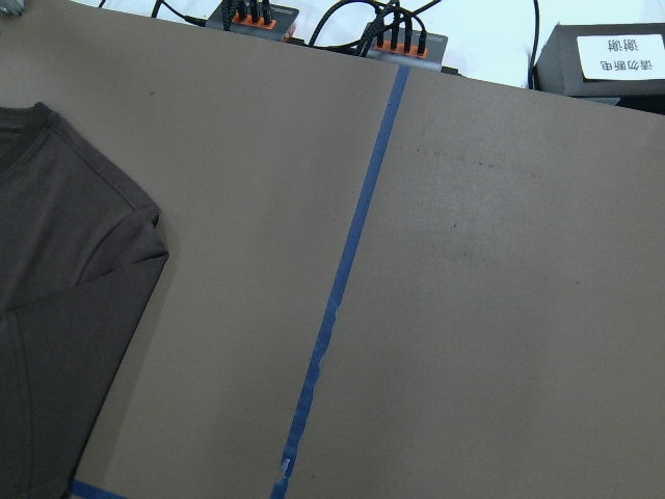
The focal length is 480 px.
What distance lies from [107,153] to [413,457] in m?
0.36

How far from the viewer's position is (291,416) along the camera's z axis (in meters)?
0.35

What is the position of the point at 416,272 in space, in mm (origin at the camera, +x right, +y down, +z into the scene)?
(65, 20, 377)

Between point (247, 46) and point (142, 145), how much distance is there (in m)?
0.13

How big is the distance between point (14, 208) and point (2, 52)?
6.63 inches

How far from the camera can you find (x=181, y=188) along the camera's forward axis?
0.41 m

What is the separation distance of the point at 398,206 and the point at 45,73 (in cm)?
35.8

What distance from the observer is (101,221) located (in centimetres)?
40.7

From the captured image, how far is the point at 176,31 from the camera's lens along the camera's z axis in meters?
0.46

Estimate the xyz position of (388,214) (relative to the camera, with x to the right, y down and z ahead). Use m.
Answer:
(0.044, -0.027, 0.392)

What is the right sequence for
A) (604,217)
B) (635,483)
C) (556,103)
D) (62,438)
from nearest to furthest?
(635,483), (62,438), (604,217), (556,103)

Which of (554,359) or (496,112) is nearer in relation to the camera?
(554,359)

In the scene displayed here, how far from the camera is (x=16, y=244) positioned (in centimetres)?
40.9

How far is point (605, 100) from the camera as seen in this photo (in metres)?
0.45

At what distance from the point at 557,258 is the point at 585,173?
7.7cm

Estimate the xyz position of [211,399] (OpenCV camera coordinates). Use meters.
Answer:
(-0.092, 0.114, 0.361)

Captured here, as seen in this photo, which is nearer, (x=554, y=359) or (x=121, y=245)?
(x=554, y=359)

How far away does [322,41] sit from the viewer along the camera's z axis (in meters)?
0.54

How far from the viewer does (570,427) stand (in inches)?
13.35

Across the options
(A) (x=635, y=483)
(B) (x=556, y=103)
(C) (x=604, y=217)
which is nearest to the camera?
(A) (x=635, y=483)

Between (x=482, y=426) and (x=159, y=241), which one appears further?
(x=159, y=241)

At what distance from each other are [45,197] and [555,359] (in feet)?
1.44

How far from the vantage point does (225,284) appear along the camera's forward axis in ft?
1.27
